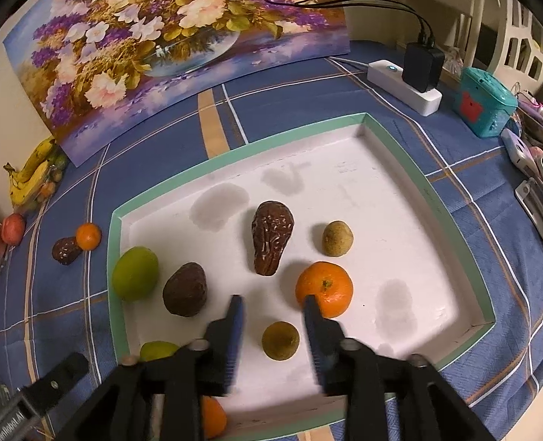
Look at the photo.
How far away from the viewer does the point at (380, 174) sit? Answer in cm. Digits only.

20.1

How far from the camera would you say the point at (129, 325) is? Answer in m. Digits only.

0.163

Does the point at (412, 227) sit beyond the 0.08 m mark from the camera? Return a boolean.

true

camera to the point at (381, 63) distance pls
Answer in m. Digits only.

0.264

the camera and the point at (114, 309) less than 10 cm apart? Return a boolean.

false

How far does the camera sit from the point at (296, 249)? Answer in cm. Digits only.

18.0

